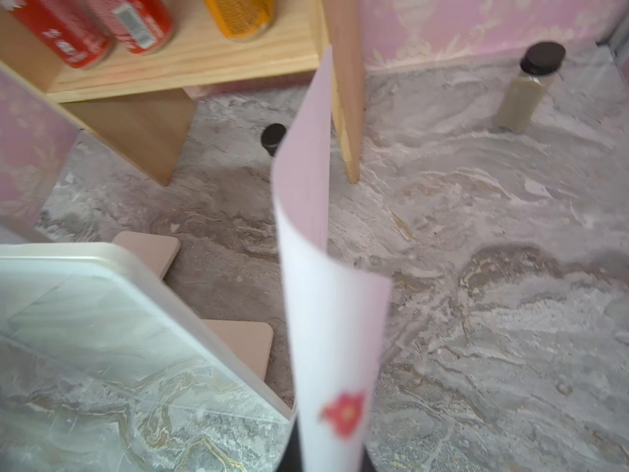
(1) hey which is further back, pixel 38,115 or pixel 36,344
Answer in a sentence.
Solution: I'd go with pixel 38,115.
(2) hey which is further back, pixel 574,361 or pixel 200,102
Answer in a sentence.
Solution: I'd go with pixel 200,102.
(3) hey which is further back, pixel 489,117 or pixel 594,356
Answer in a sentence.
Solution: I'd go with pixel 489,117.
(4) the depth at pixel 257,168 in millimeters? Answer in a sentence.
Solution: It's roughly 502 millimeters from the lens.
